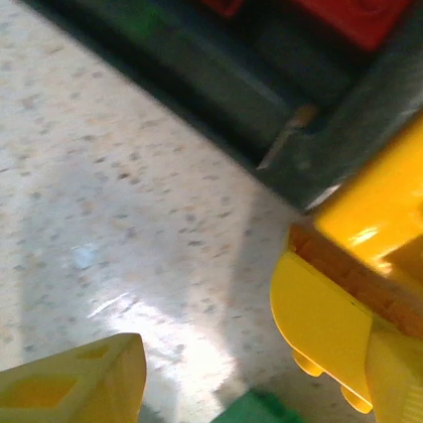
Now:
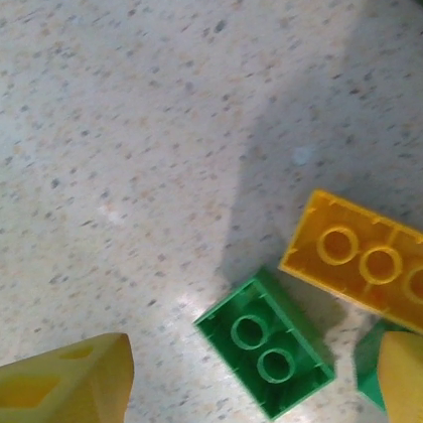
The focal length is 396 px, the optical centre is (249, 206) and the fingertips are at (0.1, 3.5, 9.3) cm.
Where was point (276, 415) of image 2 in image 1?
out of view
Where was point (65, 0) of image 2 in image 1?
out of view
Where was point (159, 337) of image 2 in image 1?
out of view
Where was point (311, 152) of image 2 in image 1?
[92, 252]
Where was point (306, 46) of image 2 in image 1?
[59, 128]
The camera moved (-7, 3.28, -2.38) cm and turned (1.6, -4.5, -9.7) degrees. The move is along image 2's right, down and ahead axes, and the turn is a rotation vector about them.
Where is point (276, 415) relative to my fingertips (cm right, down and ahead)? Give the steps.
Match in image 1: out of view, so can't triangulate
Depth by eye ≈ 14.7 cm
Right of the camera = (x − centre x) × depth ÷ focal length = (276 − 249) × 14.7 ÷ 396 = 1.0 cm
Down from the camera = (y − centre y) × depth ÷ focal length = (415 − 206) × 14.7 ÷ 396 = 7.8 cm
Offset = (right, down, depth) − fingertips = (1.0, 7.8, 14.7) − (0.1, 3.5, 9.3) = (0.9, 4.3, 5.4) cm
Would the fingertips close on that exact spot? no
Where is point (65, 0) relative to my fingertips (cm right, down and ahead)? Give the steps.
Match in image 1: out of view, so can't triangulate
Depth by eye ≈ 17.8 cm
Right of the camera ≈ -8.4 cm
Down from the camera ≈ -9.4 cm
Offset = (right, down, depth) − fingertips = (-8.4, -9.4, 17.8) − (0.1, 3.5, 9.3) = (-8.5, -12.9, 8.5) cm
Would the fingertips close on that exact spot? no
